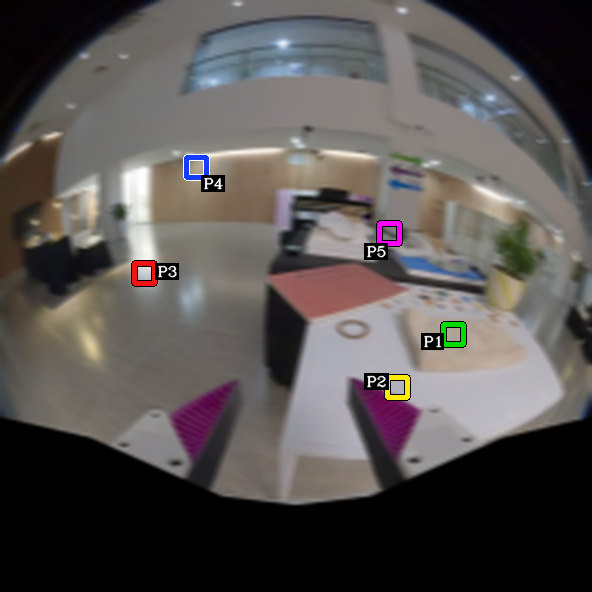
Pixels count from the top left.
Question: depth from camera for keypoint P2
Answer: Roughly 36 cm

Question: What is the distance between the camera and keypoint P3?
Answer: Roughly 285 cm

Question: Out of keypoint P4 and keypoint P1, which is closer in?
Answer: Keypoint P1

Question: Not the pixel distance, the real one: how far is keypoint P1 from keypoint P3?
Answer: Roughly 357 cm

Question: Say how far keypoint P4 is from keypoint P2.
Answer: Roughly 688 cm

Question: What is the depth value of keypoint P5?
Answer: Roughly 173 cm

